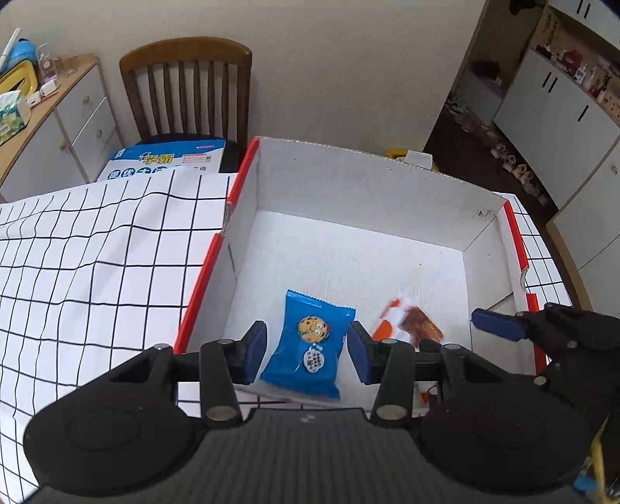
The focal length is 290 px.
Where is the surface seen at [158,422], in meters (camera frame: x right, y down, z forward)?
(-0.033, 0.037, 0.051)

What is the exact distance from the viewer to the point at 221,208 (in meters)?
0.339

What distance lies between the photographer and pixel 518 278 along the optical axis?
223 millimetres

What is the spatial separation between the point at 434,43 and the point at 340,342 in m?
1.051

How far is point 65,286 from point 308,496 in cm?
36.2

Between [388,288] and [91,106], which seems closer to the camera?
[388,288]

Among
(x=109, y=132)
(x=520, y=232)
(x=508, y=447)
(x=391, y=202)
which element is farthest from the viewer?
(x=109, y=132)

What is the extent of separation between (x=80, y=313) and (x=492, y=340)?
1.449 ft

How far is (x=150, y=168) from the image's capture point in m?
0.761

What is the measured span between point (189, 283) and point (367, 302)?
0.187m

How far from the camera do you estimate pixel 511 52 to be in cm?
150.8

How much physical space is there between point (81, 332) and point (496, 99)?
2788 mm

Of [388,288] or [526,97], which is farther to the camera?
[526,97]

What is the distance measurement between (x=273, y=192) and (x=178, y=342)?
20.4 cm

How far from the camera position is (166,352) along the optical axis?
88mm

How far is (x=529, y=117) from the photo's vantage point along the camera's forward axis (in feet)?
4.877

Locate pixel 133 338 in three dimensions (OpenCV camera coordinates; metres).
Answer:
(-0.173, 0.080, 0.246)

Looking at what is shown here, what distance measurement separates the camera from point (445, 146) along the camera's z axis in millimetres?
1821

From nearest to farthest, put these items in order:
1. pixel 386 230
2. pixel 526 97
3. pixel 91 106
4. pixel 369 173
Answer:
pixel 369 173 < pixel 386 230 < pixel 91 106 < pixel 526 97

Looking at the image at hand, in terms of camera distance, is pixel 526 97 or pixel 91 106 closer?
pixel 91 106

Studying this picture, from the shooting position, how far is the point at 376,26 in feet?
2.261

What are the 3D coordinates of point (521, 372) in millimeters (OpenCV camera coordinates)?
(189, 100, 188)

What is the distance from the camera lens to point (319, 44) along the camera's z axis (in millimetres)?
741
